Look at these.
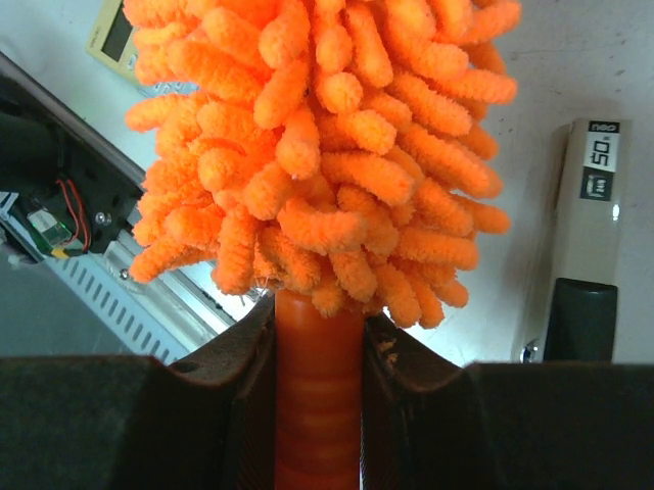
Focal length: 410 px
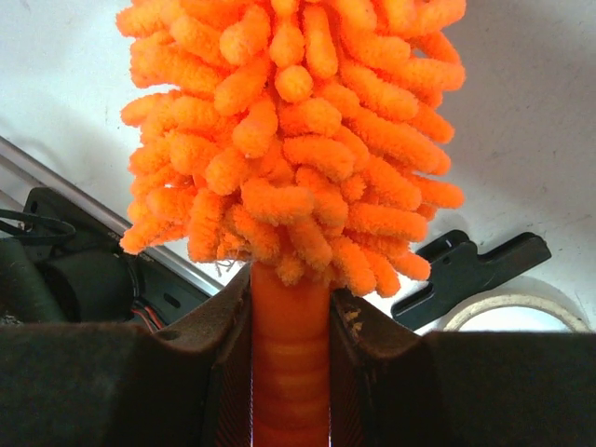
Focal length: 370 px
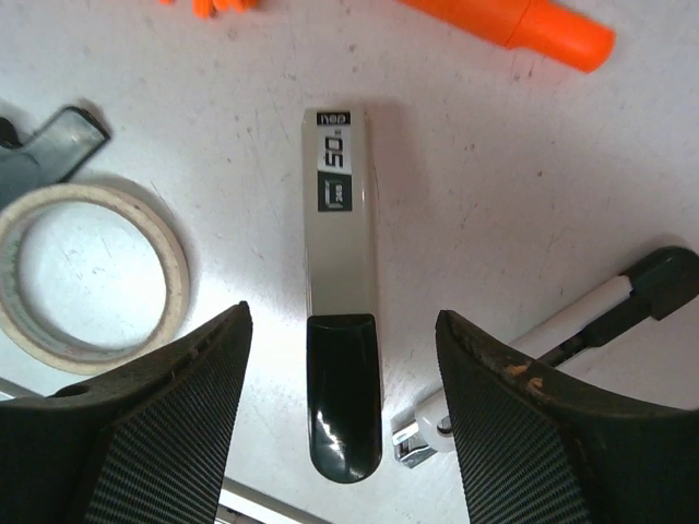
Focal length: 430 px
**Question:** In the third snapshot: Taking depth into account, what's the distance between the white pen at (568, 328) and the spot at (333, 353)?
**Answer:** 4.6 inches

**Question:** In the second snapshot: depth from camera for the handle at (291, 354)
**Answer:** 4.1 inches

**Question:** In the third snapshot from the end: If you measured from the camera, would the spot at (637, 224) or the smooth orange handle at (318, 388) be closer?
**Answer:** the smooth orange handle at (318, 388)

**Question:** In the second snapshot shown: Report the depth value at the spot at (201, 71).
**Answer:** 3.4 inches

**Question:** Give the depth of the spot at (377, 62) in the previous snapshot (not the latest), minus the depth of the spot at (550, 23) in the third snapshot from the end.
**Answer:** -5.5 inches

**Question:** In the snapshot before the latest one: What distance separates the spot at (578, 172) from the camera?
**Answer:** 8.2 inches

